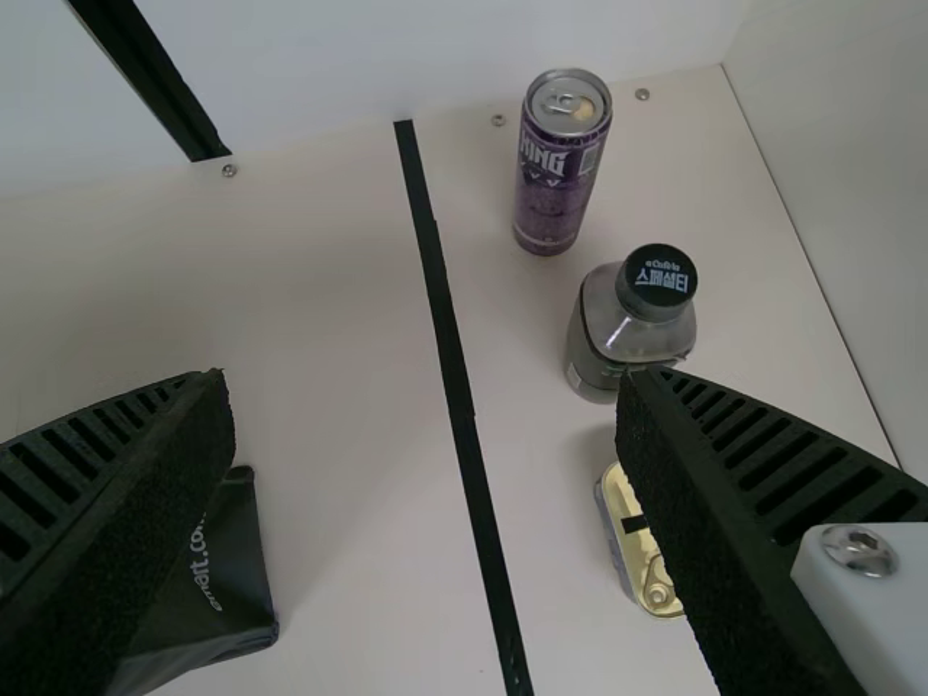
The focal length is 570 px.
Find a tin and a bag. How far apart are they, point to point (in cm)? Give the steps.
Tin: at (569, 102), depth ≈ 35.3 cm
Bag: at (210, 615), depth ≈ 35.4 cm
Difference across the image ≈ 39.2 cm
Depth difference = 35.4 - 35.3 = 0.1 cm
Straight-line distance = √(difference across the image² + depth difference²) = √(39.2² + 0.1²) = 39.2 cm
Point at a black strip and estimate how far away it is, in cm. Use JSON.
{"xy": [118, 25], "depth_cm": 39.8}
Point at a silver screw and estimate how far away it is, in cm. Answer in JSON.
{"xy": [856, 547], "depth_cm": 6.1}
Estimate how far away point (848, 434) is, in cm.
42.9
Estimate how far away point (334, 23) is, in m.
0.430
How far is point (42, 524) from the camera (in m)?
0.073
